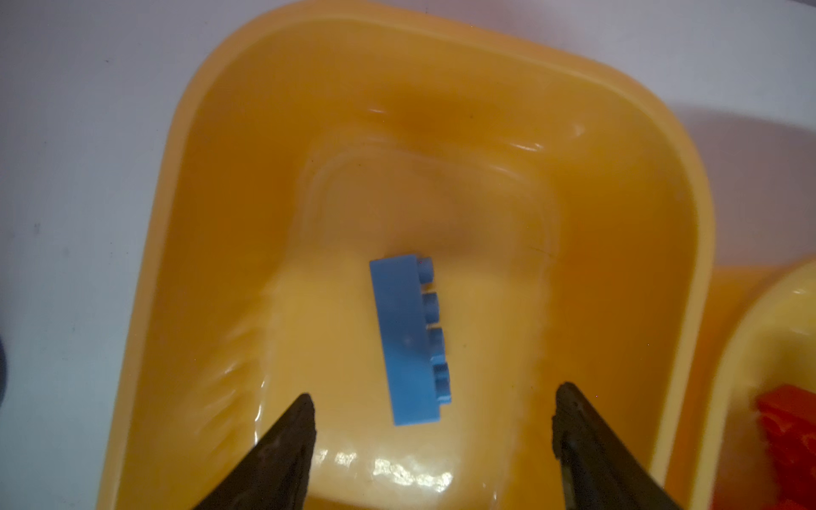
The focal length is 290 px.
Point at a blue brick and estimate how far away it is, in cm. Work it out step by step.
Pixel: (417, 372)
Edges: (399, 256), (425, 422)
Span in pixels = √((425 − 399)² + (422 − 256)²) = 168 px
Actual span ≈ 7.4 cm
Distance = focal length × actual span / span in pixels = 290 × 7.4 / 168 = 12.8 cm
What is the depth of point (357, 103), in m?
0.119
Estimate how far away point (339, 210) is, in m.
0.145
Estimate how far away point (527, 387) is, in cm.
14.8
